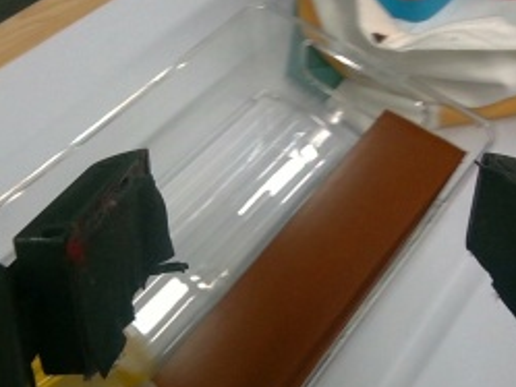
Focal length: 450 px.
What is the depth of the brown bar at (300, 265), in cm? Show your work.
Real size ~ 4.6 cm
Edges: (271, 240), (352, 311)
Apparent size = sqrt((352 - 271)**2 + (311 - 240)**2) = 108 px
Distance = focal length * real size / apparent size = 450 * 4.6 / 108 = 19.2 cm
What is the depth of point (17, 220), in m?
0.284
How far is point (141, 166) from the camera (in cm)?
9.3
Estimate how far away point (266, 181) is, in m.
0.293
